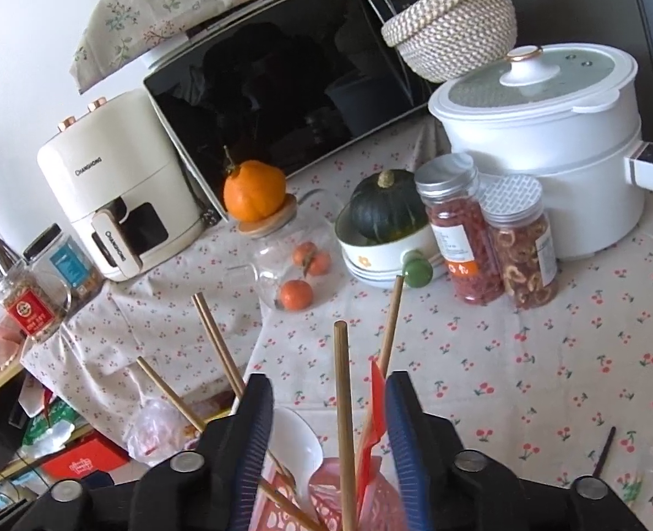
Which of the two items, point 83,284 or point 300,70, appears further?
point 83,284

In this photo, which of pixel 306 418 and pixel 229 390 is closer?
pixel 306 418

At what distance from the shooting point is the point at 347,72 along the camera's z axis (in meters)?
0.573

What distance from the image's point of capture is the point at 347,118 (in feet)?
1.986

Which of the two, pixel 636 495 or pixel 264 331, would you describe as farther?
pixel 264 331

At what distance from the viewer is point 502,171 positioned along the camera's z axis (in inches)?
13.77

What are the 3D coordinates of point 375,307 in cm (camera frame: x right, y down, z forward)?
(5.9, 5.0, 48.2)

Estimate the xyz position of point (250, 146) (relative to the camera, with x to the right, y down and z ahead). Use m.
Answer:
(-0.112, -0.176, 0.582)

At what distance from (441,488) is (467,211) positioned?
315 millimetres

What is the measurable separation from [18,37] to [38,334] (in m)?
0.677

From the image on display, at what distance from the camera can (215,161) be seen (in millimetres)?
575

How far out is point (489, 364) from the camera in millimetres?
347

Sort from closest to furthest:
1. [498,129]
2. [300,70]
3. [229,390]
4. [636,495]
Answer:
[636,495], [498,129], [300,70], [229,390]

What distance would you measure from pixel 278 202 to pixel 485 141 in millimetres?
261

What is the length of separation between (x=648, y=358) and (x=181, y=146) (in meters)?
0.618

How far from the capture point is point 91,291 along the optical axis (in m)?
0.684

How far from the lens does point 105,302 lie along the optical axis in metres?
0.667

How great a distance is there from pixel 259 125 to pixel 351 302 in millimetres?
291

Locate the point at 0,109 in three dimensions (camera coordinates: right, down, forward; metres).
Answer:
(-0.773, -0.374, 0.682)

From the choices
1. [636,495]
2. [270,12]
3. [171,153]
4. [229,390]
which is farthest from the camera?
[229,390]

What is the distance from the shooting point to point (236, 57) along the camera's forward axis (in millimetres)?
516

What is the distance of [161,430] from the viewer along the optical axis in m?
0.648

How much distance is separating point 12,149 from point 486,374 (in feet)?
3.450
